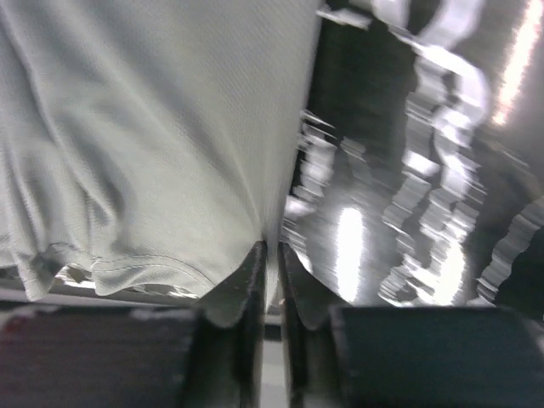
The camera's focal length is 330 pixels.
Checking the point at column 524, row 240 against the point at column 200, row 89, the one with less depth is the point at column 200, row 89.
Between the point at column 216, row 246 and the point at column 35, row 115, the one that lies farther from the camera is the point at column 216, row 246.
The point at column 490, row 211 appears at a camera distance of 5.5 inches.
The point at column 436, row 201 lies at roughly 5.6 inches from the camera.
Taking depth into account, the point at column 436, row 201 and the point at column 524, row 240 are 1.8 inches apart.
